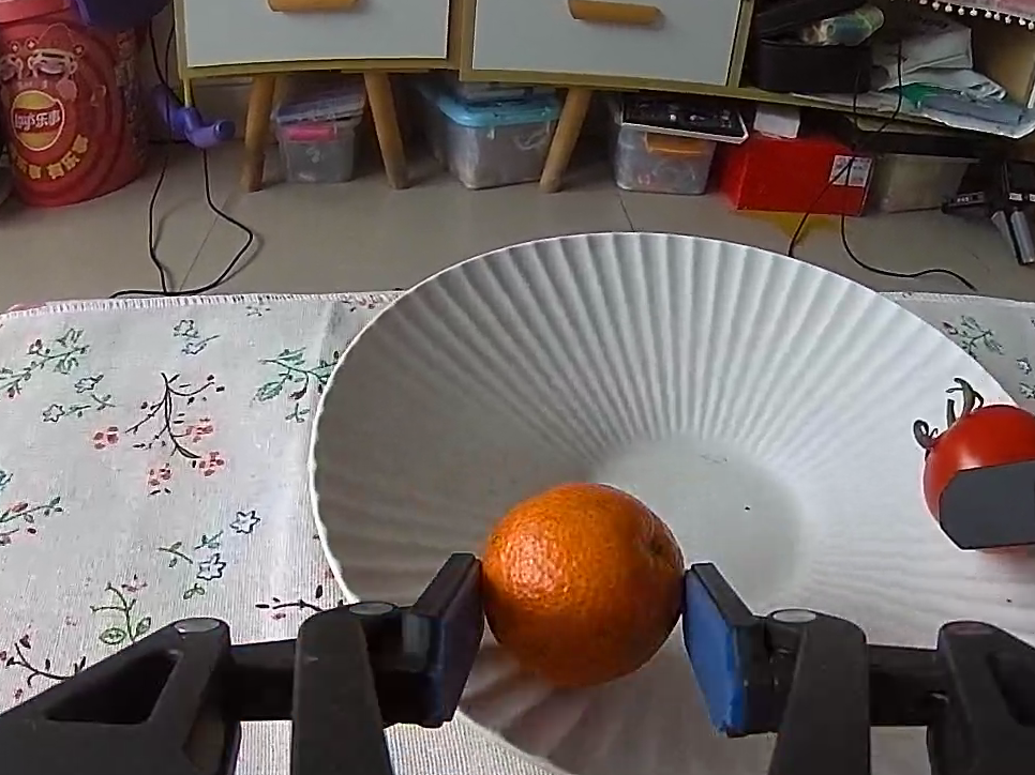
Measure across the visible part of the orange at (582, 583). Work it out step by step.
True size ≈ 3.7 cm
Endpoints: (510, 511), (653, 654)
Size in pixels = √((653 − 510)² + (654 − 511)²) = 202 px
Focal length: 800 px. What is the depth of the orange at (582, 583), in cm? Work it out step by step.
Depth = focal length × true size ÷ size in pixels = 800 × 3.7 ÷ 202 = 14.7 cm
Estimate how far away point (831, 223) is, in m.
1.165
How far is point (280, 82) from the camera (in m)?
1.006
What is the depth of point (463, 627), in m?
0.122
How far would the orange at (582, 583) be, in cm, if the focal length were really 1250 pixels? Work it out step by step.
Depth = focal length × true size ÷ size in pixels = 1250 × 3.7 ÷ 202 = 22.9 cm
